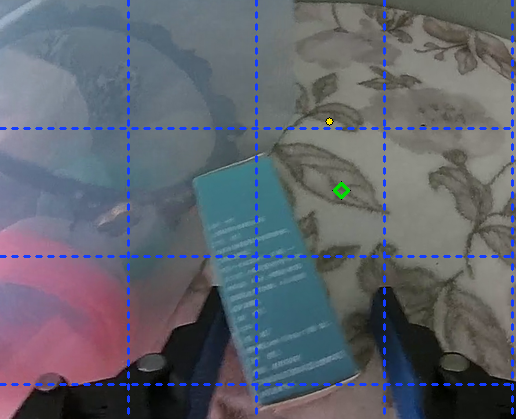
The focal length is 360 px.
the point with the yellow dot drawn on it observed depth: 16 cm.
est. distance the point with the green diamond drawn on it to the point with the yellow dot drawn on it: 4 cm.
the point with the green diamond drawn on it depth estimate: 14 cm.
